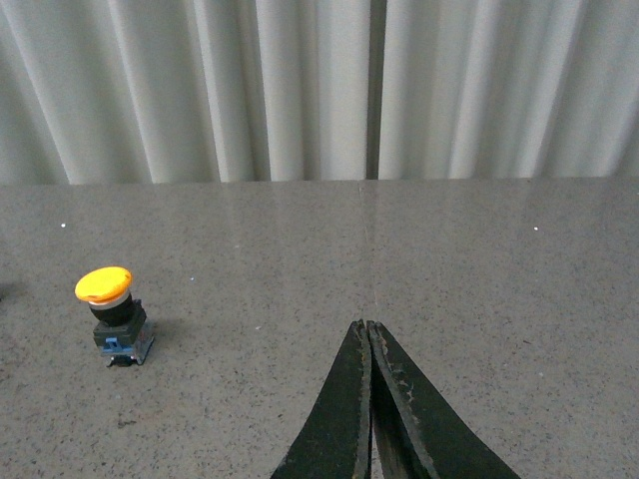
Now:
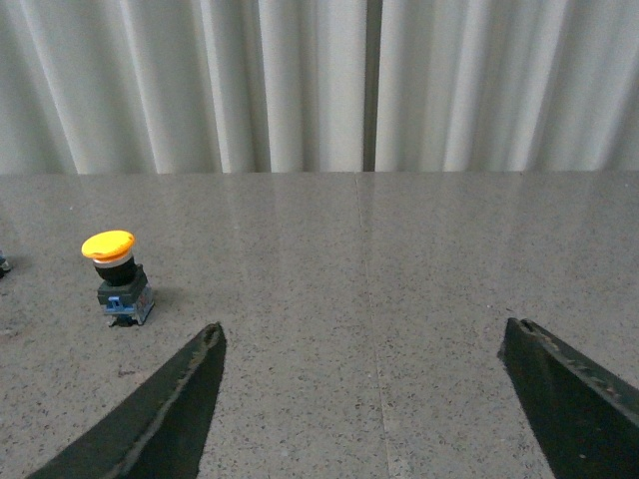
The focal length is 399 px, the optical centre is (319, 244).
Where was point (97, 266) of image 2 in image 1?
[93, 308]
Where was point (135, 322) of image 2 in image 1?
[134, 362]
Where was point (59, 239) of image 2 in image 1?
[51, 261]
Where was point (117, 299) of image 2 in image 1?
[114, 341]
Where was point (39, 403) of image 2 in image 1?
[34, 462]
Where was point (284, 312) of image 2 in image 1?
[291, 348]
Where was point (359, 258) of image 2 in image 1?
[367, 282]
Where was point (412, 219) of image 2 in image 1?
[420, 234]
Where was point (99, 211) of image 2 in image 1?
[93, 227]
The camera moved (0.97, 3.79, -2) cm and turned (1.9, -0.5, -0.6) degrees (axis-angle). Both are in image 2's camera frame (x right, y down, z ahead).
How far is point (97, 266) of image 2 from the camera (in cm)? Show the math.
Match in image 1: (93, 308)
Lens distortion: small
With the camera's turn undone = (93, 308) rotated by (-1.9, 0.5, 0.6) degrees = (96, 319)
Disparity in y = 319 - 266 = 53 px
Pixels from centre = 319 - 244 = 75 px
Depth = (focal length * move down - pixels from centre * move ahead) / disparity = (399 * 3.79 - 75 * (-2)) / 53 = (1512.21 - (-150)) / 53 = 1662.21 / 53 = 31.4 cm
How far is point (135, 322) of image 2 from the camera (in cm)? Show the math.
Match in image 1: (134, 362)
Lens distortion: small
With the camera's turn undone = (134, 362) rotated by (-1.9, 0.5, 0.6) degrees = (135, 374)
Disparity in y = 374 - 322 = 52 px
Pixels from centre = 374 - 244 = 130 px
Depth = (focal length * move down - pixels from centre * move ahead) / disparity = (399 * 3.79 - 130 * (-2)) / 52 = (1512.21 - (-260)) / 52 = 1772.21 / 52 = 34.1 cm
